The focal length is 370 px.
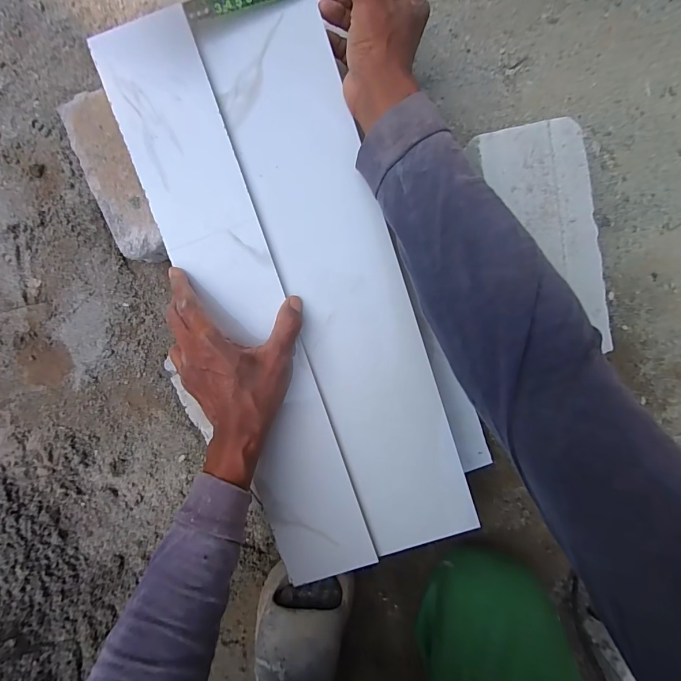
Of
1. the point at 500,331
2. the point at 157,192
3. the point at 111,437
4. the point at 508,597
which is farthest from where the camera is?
the point at 111,437

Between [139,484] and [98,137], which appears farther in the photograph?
[139,484]

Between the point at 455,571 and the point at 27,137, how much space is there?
2.418ft

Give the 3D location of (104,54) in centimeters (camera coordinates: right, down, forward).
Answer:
(-23.1, -28.1, 33.2)

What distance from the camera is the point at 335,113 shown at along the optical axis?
1.162 feet

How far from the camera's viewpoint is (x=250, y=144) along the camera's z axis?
1.169 ft

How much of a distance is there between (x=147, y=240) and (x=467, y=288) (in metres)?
0.32

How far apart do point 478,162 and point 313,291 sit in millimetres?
218

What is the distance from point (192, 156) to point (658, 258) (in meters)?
0.58

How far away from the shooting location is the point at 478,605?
42.8 centimetres

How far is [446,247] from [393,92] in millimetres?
158

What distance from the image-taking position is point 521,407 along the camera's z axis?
22.7 centimetres

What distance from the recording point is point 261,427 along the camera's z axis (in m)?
0.33

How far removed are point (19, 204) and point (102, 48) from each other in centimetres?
22.3

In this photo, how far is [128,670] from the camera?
25.2 cm

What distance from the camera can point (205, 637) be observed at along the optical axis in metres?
0.28

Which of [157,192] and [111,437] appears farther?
[111,437]

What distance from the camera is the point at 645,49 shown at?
46.5 centimetres

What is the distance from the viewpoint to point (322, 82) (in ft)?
1.15

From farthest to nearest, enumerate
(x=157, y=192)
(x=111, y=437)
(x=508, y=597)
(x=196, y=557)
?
(x=111, y=437) > (x=508, y=597) > (x=157, y=192) > (x=196, y=557)

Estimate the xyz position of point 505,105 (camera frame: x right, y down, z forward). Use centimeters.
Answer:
(20.4, -29.3, 45.7)

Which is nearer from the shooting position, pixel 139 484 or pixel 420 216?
pixel 420 216

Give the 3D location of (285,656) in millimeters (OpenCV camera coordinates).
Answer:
(-69, 387, 467)
